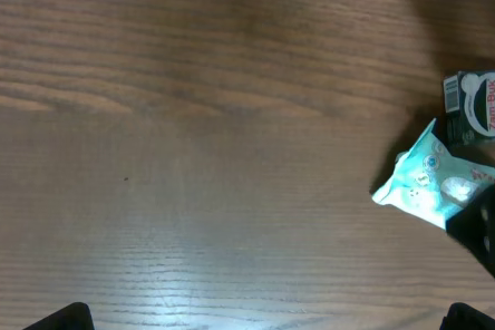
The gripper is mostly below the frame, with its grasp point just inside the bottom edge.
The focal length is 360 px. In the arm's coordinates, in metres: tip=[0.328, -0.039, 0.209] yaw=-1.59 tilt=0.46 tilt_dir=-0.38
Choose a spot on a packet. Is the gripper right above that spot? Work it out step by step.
Packet: pixel (483, 117)
Going straight down, the gripper lands at: (218, 229)
Error right in the image ≈ 0.229 m
Error up in the image ≈ 0.101 m
Image right, in the arm's axes = (cos(yaw), sin(yaw)) = (cos(-1.59), sin(-1.59)) = (-0.019, -1.000)
Image up, in the arm's axes = (-sin(yaw), cos(yaw)) = (1.000, -0.019)
Move = error right · image right + error up · image up = 0.229 · (-0.019, -1.000) + 0.101 · (1.000, -0.019) = (0.097, -0.231) m
Target = tip + move = (0.328, -0.039) + (0.097, -0.231) = (0.425, -0.270) m
Distance to move = √(0.097² + (-0.231)²) = 0.251 m
Lined up (within 0.02 m)? 0.251 ≥ 0.02, so no
